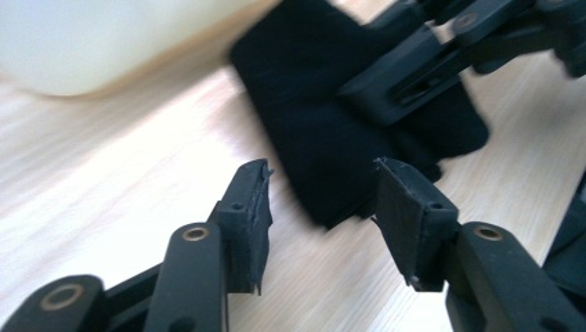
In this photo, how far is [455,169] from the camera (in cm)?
16.0

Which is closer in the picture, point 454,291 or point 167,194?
point 454,291

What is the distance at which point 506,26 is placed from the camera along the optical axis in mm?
111

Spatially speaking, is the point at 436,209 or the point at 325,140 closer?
the point at 436,209

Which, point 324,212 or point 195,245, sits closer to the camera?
point 195,245

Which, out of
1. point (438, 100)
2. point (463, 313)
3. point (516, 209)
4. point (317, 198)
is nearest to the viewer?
point (463, 313)

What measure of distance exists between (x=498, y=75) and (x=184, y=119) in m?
0.198

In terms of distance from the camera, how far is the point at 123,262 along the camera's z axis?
11.4cm

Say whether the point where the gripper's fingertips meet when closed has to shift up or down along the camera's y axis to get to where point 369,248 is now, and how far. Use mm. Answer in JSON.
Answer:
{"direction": "down", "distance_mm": 29}

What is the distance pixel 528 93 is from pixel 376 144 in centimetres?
15.2

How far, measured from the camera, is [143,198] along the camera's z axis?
12.5 cm

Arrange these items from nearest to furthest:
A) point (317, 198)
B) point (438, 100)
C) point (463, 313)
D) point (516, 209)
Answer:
point (463, 313), point (438, 100), point (317, 198), point (516, 209)

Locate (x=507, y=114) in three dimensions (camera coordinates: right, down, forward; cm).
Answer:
(13.3, -3.2, 18.5)

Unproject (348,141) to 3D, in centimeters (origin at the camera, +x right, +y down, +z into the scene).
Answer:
(2.0, -0.9, 11.0)

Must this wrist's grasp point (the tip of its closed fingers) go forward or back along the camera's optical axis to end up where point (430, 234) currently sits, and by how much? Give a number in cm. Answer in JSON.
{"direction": "back", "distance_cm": 4.8}

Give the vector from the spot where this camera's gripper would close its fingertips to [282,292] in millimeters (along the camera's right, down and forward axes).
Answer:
(-14, 44, 7)

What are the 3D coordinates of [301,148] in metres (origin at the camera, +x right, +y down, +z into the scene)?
(0.003, -0.006, 0.111)

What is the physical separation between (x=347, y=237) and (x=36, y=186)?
130 millimetres

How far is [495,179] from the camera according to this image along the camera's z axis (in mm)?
163

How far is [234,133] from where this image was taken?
0.144 metres

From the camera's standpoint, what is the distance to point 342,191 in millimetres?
115

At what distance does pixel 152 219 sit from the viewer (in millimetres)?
122

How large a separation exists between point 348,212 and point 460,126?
5.5cm

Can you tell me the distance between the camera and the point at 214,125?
14.4cm

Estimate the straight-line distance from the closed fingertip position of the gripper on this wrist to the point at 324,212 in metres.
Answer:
0.024

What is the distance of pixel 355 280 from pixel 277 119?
7.6 cm
